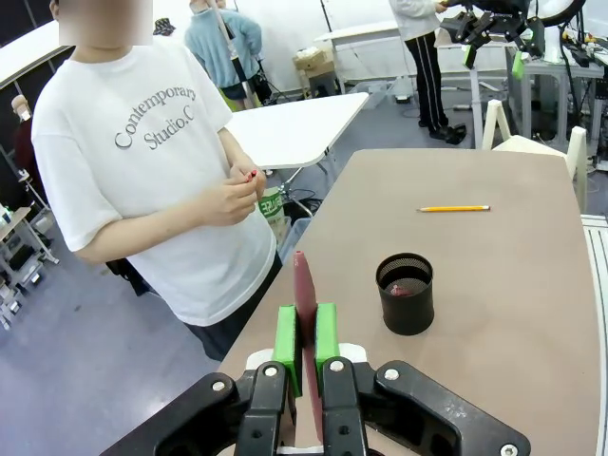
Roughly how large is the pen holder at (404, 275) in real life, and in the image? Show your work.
Actual size ~ 12.5 cm
Edges: (404, 253), (406, 334)
Size in pixels = sqrt((406 - 404)**2 + (334 - 253)**2) = 81 px
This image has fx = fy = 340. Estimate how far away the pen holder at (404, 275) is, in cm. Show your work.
Distance from the camera = focal length * actual size / size in pixels = 340 * 12.5 / 81 = 52.5 cm
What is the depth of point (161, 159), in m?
0.550
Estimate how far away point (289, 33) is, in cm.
394.9
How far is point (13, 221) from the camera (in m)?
2.991
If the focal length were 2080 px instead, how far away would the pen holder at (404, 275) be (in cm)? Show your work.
Distance from the camera = focal length * actual size / size in pixels = 2080 * 12.5 / 81 = 321.0 cm
